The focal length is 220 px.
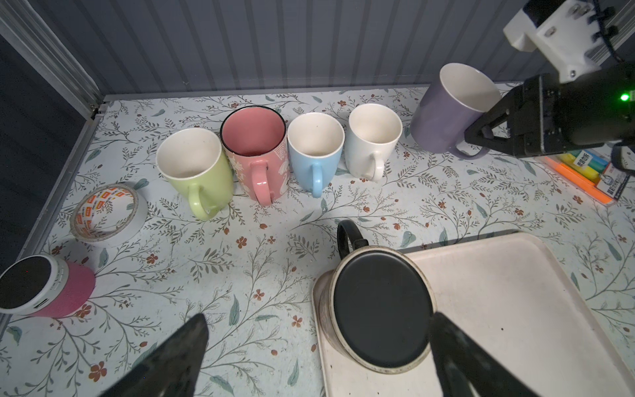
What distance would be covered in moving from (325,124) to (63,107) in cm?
54.9

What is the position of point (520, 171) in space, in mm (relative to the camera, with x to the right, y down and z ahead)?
(397, -50, 437)

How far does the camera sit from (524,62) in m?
0.568

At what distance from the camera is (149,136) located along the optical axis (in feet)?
1.419

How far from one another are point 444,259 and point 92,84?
776mm

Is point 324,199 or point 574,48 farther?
point 324,199

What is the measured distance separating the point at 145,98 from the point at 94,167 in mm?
186

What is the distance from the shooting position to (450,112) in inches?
11.10

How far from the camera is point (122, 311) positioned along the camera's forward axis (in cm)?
29.2

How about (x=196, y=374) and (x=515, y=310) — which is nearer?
(x=196, y=374)

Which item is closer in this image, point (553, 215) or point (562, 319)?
point (562, 319)

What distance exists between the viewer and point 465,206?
395mm

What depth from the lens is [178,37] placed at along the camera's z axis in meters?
0.438

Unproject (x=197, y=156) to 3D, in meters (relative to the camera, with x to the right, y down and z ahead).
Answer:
(-0.184, -0.061, 0.340)

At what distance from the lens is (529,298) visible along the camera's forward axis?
0.322 meters

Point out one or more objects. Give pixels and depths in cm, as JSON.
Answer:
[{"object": "tray", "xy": [515, 292], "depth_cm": 32.5}, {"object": "tilted purple mug", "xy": [443, 116], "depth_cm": 29.3}, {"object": "black mug", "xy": [381, 306], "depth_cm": 20.6}]

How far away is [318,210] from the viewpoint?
37.7cm

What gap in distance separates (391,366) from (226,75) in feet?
1.902
